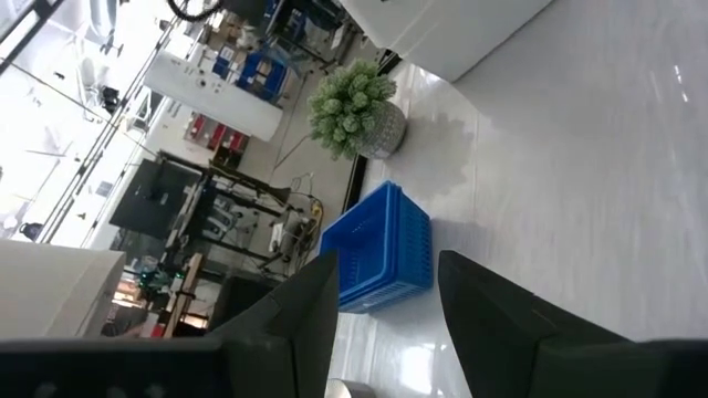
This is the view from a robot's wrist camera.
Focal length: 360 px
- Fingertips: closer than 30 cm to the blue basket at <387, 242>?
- yes
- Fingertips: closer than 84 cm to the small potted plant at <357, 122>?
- yes
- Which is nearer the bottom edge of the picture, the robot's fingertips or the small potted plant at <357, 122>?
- the robot's fingertips
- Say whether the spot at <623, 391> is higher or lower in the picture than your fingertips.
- lower
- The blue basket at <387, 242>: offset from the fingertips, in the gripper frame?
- 1.8 cm right, 9.8 cm down, 21.3 cm forward
